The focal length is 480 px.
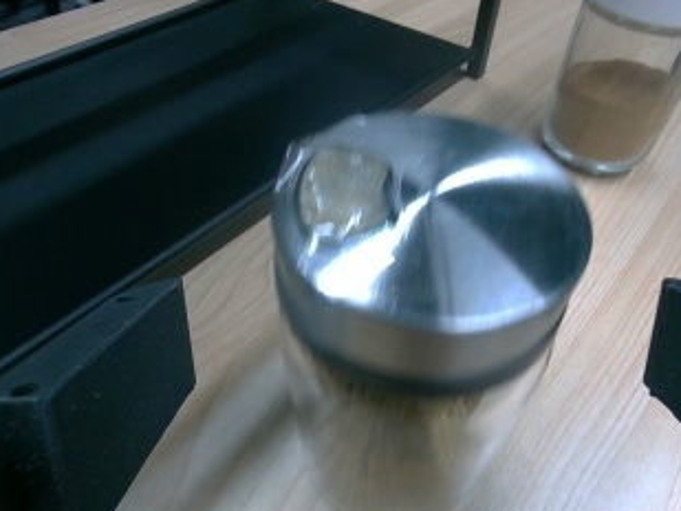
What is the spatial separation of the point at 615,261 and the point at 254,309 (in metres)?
0.153

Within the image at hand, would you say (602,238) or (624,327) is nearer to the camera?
(624,327)

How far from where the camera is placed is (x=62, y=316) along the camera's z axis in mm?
165

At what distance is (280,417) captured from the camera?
156mm

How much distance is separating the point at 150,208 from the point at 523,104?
22.1 centimetres

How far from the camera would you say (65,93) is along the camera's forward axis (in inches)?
10.51

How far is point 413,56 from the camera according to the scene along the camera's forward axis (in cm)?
30.1

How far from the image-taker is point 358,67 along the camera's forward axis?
0.292m

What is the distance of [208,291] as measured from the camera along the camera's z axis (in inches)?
7.46

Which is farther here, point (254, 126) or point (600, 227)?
point (254, 126)

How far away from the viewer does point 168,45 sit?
30.6 centimetres

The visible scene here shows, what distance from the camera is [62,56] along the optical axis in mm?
284

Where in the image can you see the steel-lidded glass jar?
(422,316)

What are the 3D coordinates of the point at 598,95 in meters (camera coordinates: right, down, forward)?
(0.125, -0.077, 0.222)

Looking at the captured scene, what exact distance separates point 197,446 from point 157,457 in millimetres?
12

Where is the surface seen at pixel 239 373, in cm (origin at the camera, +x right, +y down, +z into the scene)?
(-3.4, 4.0, 16.6)

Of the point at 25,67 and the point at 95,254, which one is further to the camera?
the point at 25,67

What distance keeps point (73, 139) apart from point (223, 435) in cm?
16.8
